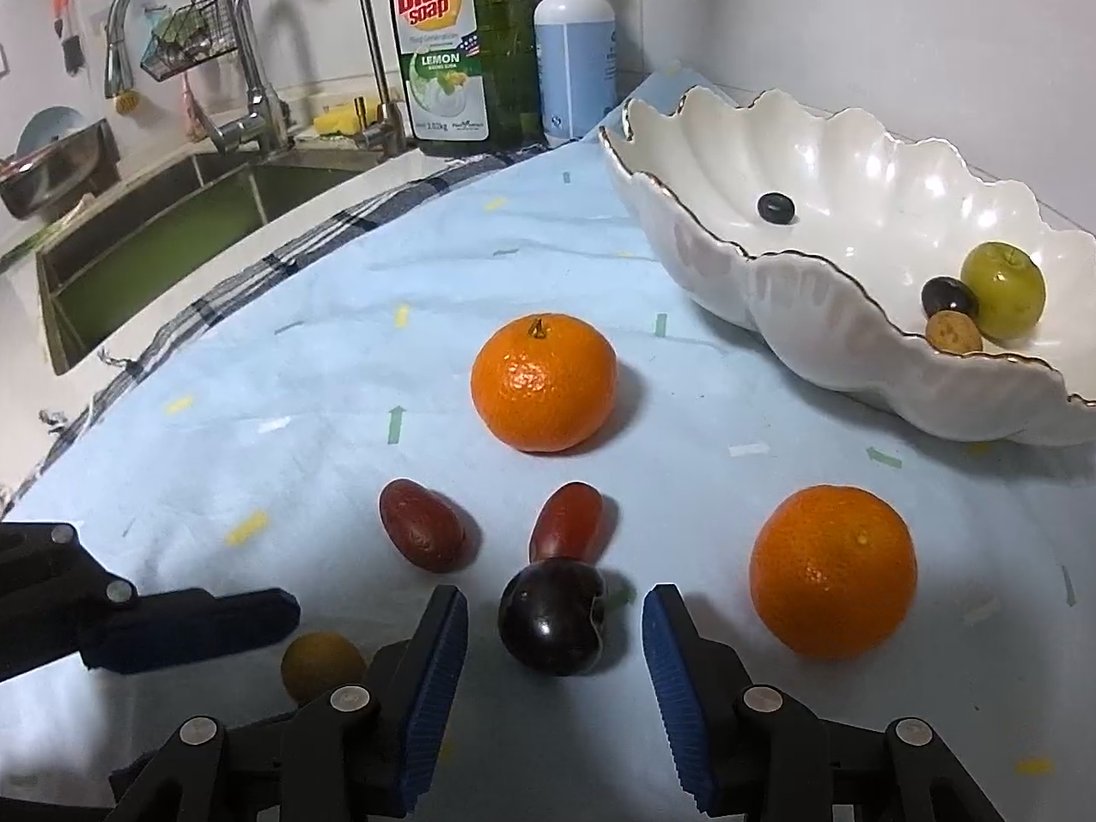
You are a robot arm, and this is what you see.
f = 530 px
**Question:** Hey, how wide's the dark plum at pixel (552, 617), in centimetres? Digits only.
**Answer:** 2.5

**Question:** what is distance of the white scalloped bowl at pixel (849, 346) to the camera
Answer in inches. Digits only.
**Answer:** 5.1

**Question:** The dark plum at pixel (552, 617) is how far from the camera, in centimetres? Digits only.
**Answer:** 11.5

